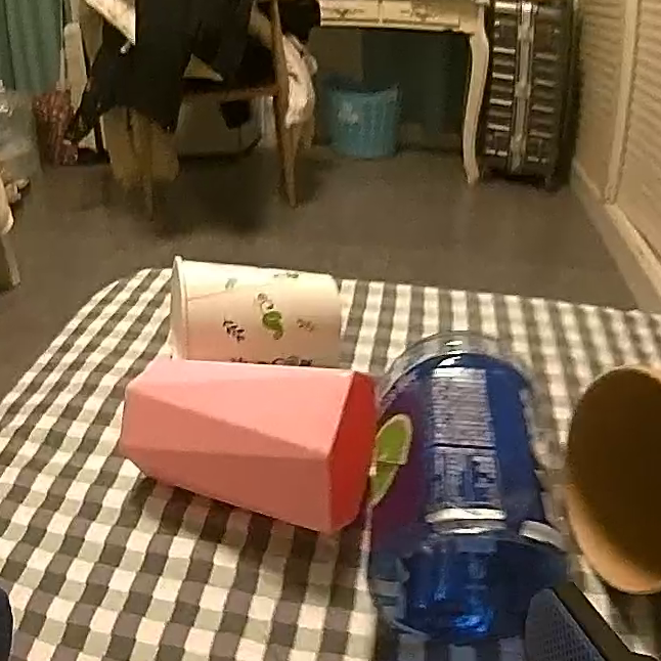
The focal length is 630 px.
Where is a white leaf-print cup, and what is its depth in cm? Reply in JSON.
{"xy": [256, 326], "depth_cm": 29.9}
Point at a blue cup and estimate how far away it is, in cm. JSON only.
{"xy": [455, 485], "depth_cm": 18.7}
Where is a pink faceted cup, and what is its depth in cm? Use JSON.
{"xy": [246, 439], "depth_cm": 23.1}
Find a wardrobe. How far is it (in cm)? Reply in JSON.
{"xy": [650, 14], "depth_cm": 125.9}
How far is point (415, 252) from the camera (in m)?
1.711
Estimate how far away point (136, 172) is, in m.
1.926
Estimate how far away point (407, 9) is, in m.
1.841
